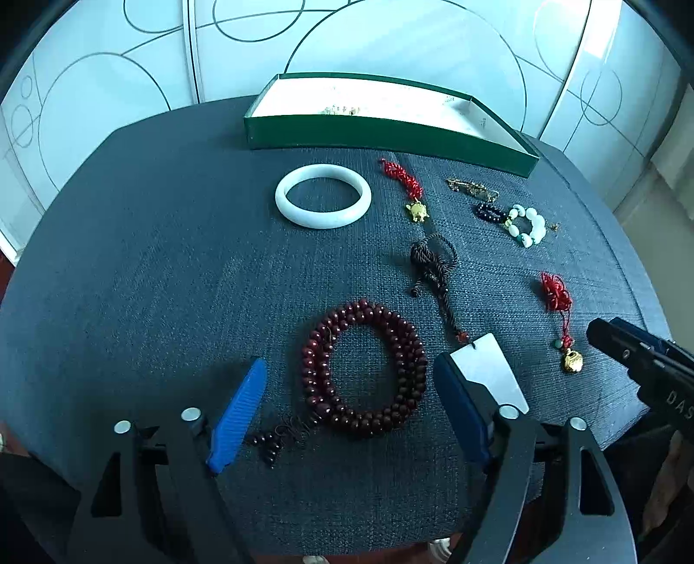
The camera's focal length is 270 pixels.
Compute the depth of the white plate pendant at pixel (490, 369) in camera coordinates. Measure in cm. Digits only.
12.7
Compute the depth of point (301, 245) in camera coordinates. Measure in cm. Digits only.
16.1
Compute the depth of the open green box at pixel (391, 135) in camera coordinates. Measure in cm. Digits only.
21.9
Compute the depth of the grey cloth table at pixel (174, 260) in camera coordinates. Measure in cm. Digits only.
14.7
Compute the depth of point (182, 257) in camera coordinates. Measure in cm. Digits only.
14.9
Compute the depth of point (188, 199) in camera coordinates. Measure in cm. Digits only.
17.8
